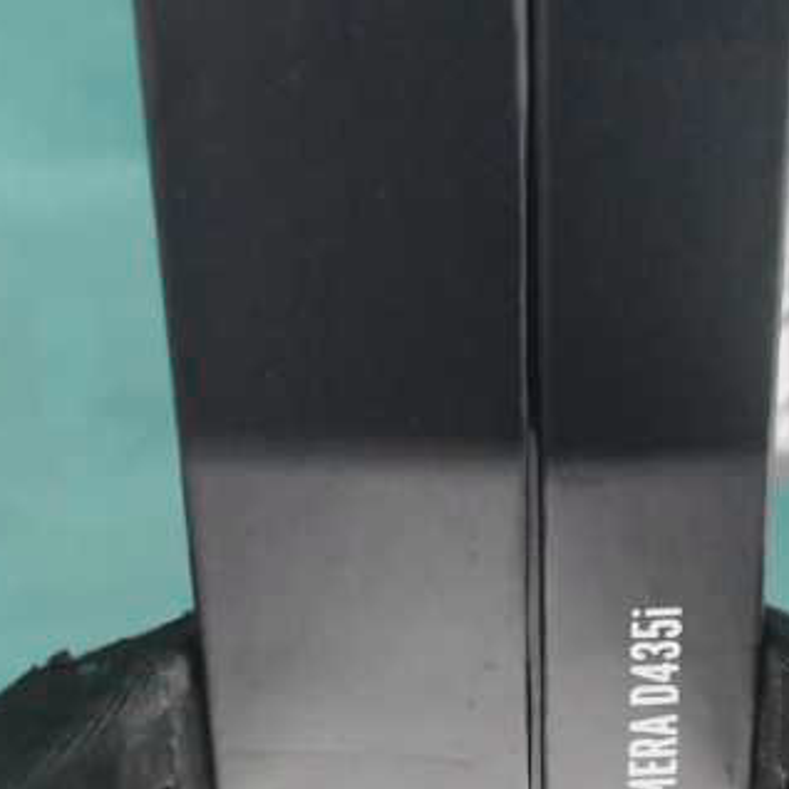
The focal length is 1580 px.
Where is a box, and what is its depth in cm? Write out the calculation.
Position in the image: (485, 571)
Edge pixels: (194, 561), (762, 561)
Size in pixels = 762 - 194 = 568 px
Real size: about 5.3 cm
Distance = focal length * real size / size in pixels = 1580 * 5.3 / 568 = 14.7 cm
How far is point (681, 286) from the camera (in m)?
0.139
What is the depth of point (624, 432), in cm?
14.3
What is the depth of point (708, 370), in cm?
14.1
